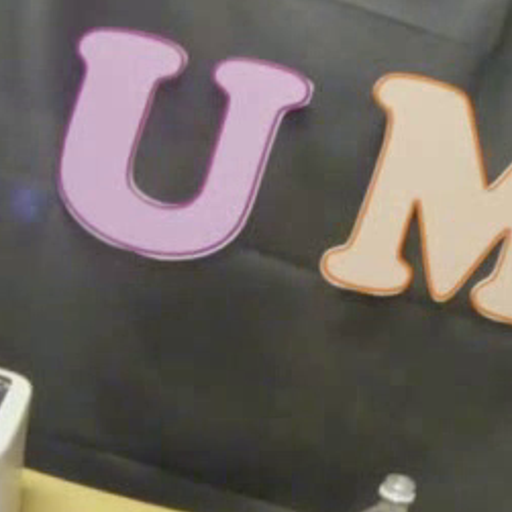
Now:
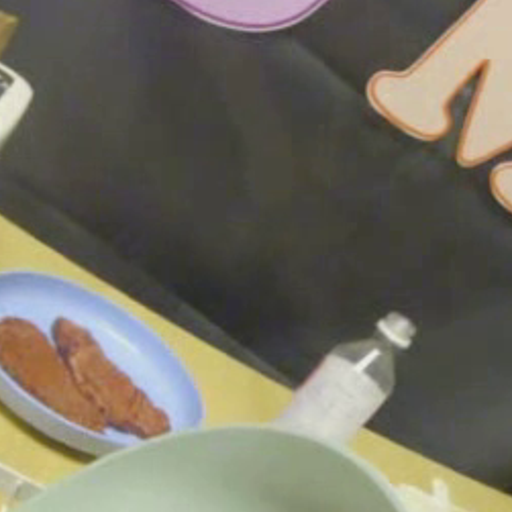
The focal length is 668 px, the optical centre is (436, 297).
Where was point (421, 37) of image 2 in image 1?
[348, 203]
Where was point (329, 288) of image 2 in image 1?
[370, 447]
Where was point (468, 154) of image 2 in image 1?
[440, 289]
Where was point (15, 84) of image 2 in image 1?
[13, 383]
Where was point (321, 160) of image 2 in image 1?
[314, 338]
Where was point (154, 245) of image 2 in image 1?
[208, 455]
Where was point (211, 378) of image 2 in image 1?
out of view
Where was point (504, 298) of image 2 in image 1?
out of view
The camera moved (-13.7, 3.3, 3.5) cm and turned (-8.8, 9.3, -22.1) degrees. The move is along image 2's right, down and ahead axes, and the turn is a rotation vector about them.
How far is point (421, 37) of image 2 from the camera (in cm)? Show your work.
Match in image 1: (348, 203)
Lens distortion: too large to triangulate
Estimated depth: about 73.8 cm
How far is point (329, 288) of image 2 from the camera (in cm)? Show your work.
Match in image 1: (370, 447)
Lens distortion: too large to triangulate
Estimated depth: about 81.1 cm
